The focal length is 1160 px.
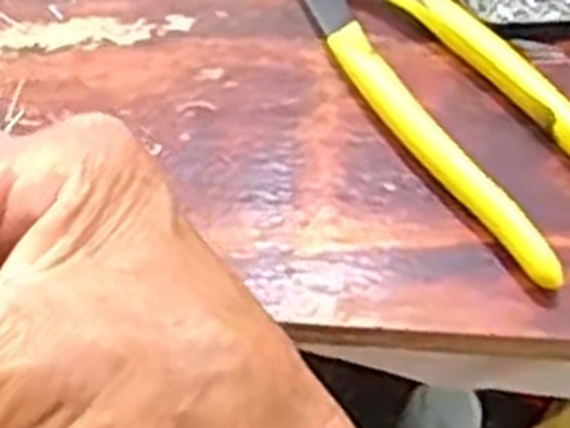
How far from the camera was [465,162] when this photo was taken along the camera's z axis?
37.7 cm

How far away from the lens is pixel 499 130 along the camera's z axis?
39.2 cm

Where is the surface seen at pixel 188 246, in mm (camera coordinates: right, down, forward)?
(-21, 7, 247)

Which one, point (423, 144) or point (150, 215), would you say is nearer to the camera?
point (150, 215)

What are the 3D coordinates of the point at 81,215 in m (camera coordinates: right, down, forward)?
(-0.042, 0.000, 0.241)

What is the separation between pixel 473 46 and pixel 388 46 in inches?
1.19

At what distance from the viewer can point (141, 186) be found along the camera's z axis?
0.248 meters

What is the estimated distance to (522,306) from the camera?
14.18 inches

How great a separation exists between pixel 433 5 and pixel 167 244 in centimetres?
19.0

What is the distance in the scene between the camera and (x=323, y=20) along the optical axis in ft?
1.356

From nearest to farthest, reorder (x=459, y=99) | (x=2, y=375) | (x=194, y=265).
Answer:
(x=2, y=375) < (x=194, y=265) < (x=459, y=99)

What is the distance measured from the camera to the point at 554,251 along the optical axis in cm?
36.0

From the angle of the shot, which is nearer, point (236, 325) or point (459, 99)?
point (236, 325)

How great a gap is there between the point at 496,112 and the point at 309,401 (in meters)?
0.185

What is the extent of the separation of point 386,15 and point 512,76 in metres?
0.054

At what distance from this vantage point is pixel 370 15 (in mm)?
414

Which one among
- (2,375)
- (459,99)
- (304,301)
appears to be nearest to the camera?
(2,375)

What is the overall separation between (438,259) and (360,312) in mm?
33

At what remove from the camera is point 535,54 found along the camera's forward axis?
0.405m

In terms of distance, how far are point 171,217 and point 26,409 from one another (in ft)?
0.171

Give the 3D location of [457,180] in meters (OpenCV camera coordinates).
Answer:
(0.056, -0.011, 0.376)

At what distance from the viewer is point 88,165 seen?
244mm

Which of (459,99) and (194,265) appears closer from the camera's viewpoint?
(194,265)
